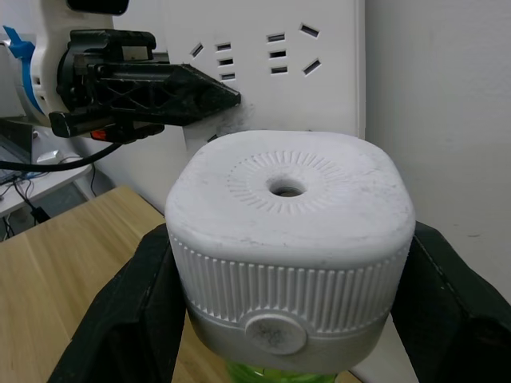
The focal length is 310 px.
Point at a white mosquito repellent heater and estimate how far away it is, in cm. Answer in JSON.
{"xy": [287, 230], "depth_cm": 6.1}
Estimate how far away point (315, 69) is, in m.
0.126
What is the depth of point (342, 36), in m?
0.118
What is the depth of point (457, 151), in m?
0.143
